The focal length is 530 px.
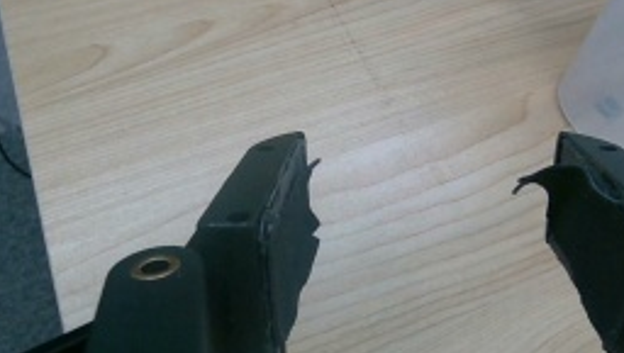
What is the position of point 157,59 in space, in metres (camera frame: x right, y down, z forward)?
(-0.071, -0.055, 0.263)

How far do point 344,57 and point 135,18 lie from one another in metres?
0.104

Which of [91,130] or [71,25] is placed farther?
[71,25]

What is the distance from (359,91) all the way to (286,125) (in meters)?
0.040

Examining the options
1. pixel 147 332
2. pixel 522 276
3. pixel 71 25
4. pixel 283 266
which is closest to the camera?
pixel 147 332

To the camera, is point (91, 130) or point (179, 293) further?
point (91, 130)

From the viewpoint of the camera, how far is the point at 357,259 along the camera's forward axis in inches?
8.45

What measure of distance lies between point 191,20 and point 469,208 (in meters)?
0.165

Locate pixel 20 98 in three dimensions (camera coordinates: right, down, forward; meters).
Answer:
(-0.125, -0.034, 0.252)

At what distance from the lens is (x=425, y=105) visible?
0.824 feet

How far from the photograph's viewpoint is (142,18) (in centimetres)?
27.6

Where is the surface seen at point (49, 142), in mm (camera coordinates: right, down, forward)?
(-109, -14, 242)

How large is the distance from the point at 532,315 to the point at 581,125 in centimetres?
9.8

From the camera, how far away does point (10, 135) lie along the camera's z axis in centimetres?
101.6

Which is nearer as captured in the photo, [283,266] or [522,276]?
[283,266]

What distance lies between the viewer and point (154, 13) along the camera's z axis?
278 mm

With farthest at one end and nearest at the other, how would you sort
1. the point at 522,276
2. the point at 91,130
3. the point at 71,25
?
the point at 71,25 > the point at 91,130 > the point at 522,276

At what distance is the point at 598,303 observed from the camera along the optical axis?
0.283 feet

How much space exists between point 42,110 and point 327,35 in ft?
0.438

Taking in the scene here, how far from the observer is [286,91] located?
10.04 inches

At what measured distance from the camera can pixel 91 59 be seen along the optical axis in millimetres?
263

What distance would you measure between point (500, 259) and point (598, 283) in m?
0.131

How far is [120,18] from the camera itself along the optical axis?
27.5cm
